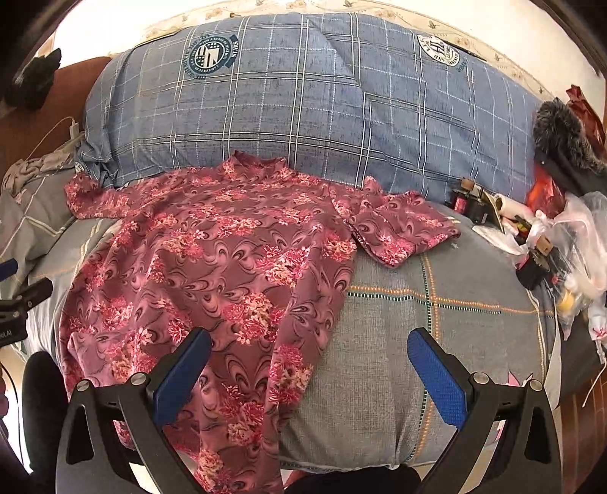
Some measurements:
[request] Looking at this photo, what's the depth of the surface at column 368, row 258?
[reply] 28.0 cm.
[request] Looking at this photo, what's the depth of the surface at column 220, row 101?
[reply] 41.3 cm.
[request] Looking at this photo, what's the depth of the surface at column 193, row 292?
[reply] 21.8 cm.
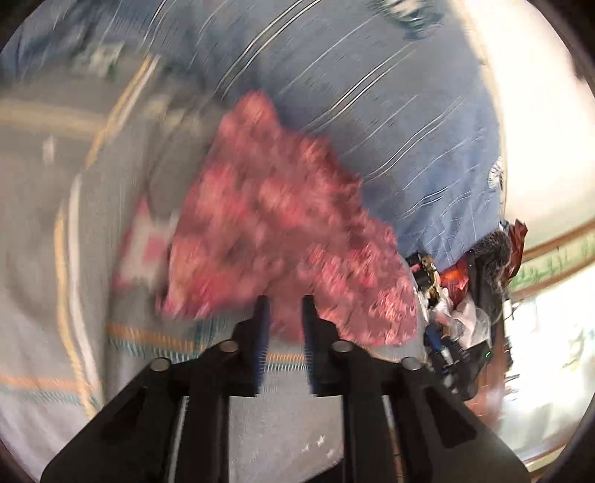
[request] Looking at this photo, what's the depth of the surface at column 346, row 136?
[reply] 29.5 cm.
[request] Looking at this photo, what's the depth of the surface at column 115, row 138?
[reply] 13.1 cm.
[request] Looking at this photo, what's the depth of the surface at column 385, row 193?
[reply] 39.0 cm.
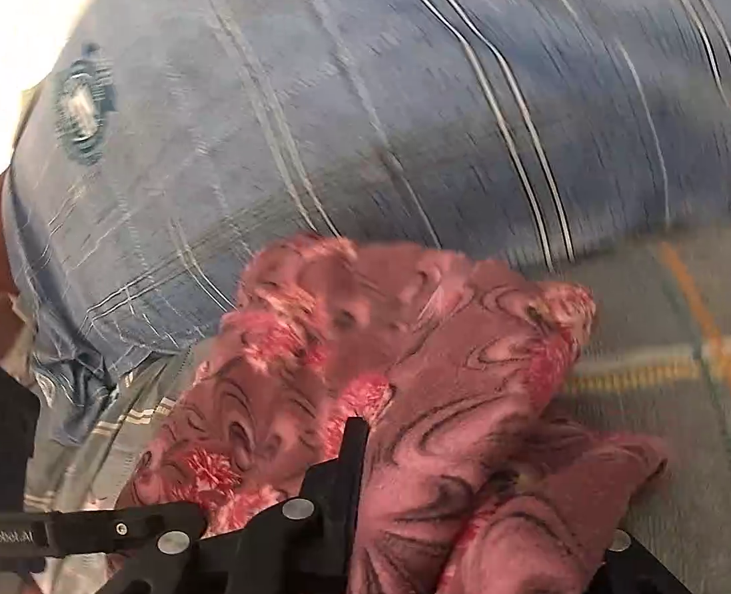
[request] Looking at this photo, what's the depth of the surface at column 56, row 473?
[reply] 47.2 cm.
[request] Looking at this photo, what's the depth of the surface at column 548, row 81?
[reply] 18.0 cm.
[request] Looking at this photo, what's the depth of the surface at column 546, row 129?
[reply] 19.5 cm.
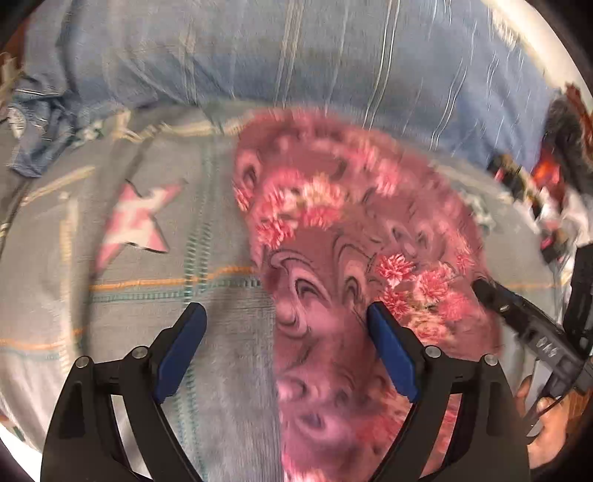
[request] Looking at this photo, what's the depth of the surface at column 98, row 218?
[reply] 13.9 cm.
[request] Looking at this photo, what's the depth of the surface at column 300, row 155?
[reply] 14.9 cm.
[request] Looking at this photo, what's the depth of the surface at column 460, row 366?
[reply] 5.6 cm.
